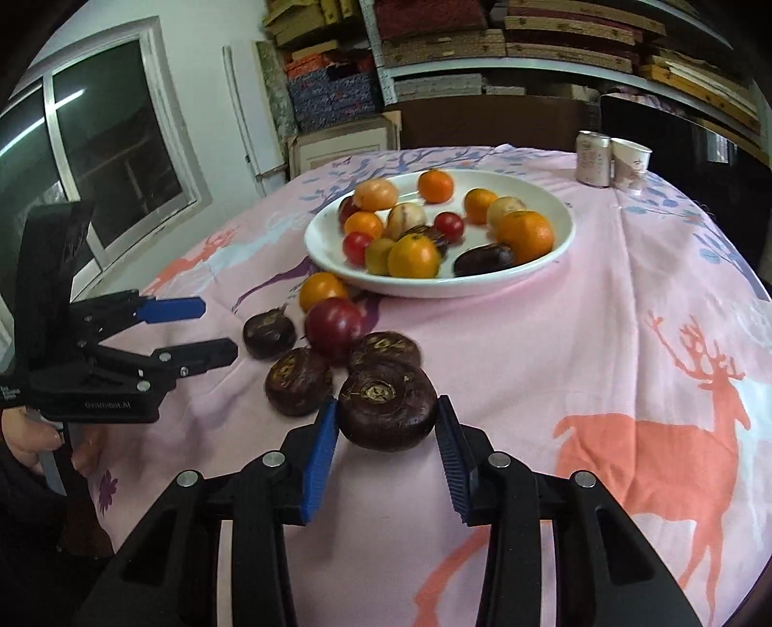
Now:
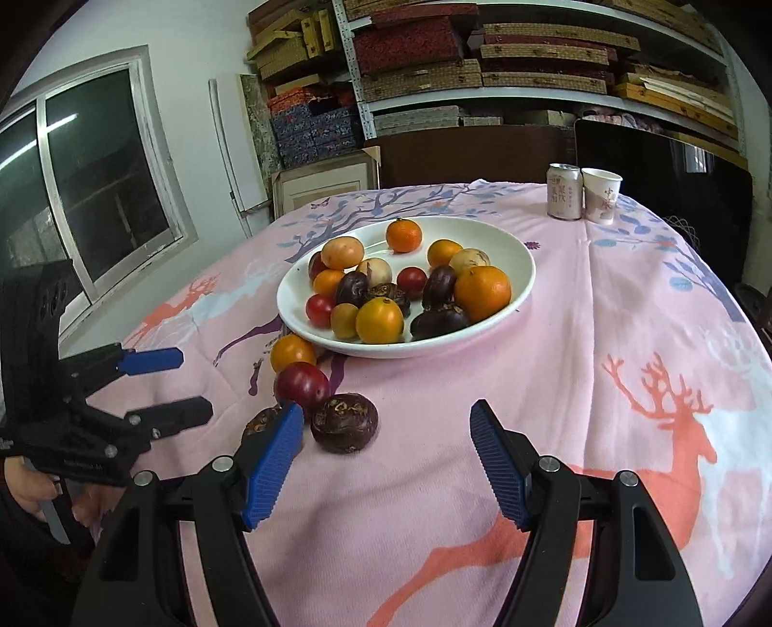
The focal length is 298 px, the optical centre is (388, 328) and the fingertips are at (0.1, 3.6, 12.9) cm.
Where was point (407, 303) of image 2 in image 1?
[445, 245]
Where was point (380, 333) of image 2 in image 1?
[423, 269]
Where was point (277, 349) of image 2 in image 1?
[306, 288]
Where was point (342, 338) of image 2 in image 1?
[381, 274]
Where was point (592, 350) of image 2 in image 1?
[633, 305]
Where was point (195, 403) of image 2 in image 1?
[221, 344]
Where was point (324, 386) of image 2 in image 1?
[361, 324]
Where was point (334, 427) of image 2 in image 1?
[373, 366]
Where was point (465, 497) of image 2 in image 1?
[523, 445]
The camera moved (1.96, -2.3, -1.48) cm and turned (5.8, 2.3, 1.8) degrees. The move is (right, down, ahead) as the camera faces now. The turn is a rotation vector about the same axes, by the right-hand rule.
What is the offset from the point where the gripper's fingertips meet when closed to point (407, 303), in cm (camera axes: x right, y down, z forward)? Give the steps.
Same point in image 1: (445, 245)
Lens distortion: too large to triangulate
Depth by eye: about 25.4 cm
Right of the camera = (x - centre x) * depth / focal length = (407 - 388) * 25.4 / 298 = 1.6 cm
Down from the camera = (y - centre y) * depth / focal length = (303 - 328) * 25.4 / 298 = -2.1 cm
Offset = (right, down, depth) - fingertips = (1.6, -2.1, 25.4) - (0.1, 3.6, 12.9) = (1.5, -5.7, 12.5) cm
Between the fingers? no
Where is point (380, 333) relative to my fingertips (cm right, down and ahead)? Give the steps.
Same point in image 1: (423, 269)
Lens distortion: small
Without the rotation = (423, 269) rotated by (-5.8, -2.3, -1.8) degrees = (409, 299)
Shift in y = 299 - 333 = -34 px
Pixels from centre = 299 - 328 = -29 px
Depth = (focal length * move down - pixels from centre * move ahead) / shift = (298 * (-2.3) - (-29) * (-1.48)) / (-34) = (-685.4 - 42.92) / (-34) = -728.32 / (-34) = 21.4 cm
Right of the camera = (x - centre x) * depth / focal length = (380 - 388) * 21.4 / 298 = -0.6 cm
Down from the camera = (y - centre y) * depth / focal length = (333 - 328) * 21.4 / 298 = 0.4 cm
Offset = (right, down, depth) - fingertips = (-0.6, 0.4, 21.4) - (0.1, 3.6, 12.9) = (-0.7, -3.2, 8.5) cm
Between the fingers? no
